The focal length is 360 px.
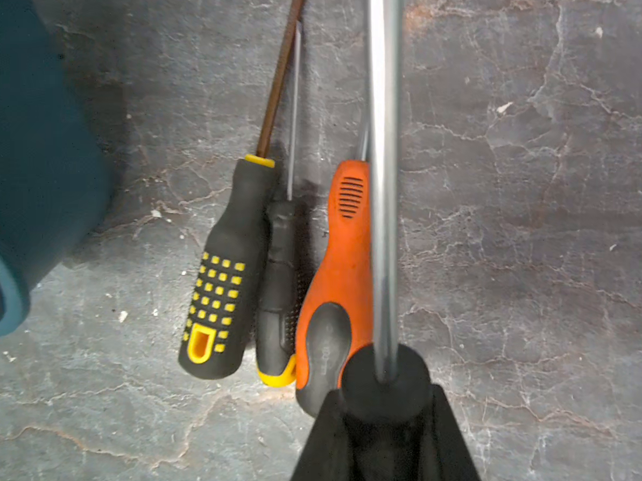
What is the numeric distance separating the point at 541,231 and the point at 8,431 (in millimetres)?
303

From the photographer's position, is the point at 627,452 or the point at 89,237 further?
the point at 89,237

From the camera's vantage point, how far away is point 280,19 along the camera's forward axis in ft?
0.560

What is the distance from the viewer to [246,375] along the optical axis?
19.6cm

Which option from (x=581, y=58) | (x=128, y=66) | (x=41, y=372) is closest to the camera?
(x=581, y=58)

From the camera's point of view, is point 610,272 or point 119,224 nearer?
point 610,272

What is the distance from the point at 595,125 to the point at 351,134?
0.351 ft

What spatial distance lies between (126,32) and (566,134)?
21.8cm

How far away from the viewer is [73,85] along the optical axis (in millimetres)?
207

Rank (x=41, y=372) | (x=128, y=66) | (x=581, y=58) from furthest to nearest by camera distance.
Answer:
(x=41, y=372) > (x=128, y=66) > (x=581, y=58)

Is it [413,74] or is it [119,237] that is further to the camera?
[119,237]

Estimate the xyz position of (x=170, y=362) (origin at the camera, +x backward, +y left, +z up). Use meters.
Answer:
(-0.208, 0.075, -0.058)

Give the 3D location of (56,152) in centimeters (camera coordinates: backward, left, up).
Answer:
(-15.6, 9.9, 3.2)

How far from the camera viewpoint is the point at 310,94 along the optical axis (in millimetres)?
170

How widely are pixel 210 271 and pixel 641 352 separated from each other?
189 millimetres

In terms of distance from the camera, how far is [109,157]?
0.205m

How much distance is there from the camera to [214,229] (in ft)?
0.551

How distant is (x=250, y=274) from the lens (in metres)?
0.164

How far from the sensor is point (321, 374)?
0.149 meters

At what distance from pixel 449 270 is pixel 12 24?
0.597 feet

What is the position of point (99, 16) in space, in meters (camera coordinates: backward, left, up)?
(-0.199, 0.111, 0.107)

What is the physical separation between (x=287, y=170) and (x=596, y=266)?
0.145 metres

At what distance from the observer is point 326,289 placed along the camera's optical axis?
14.8 cm
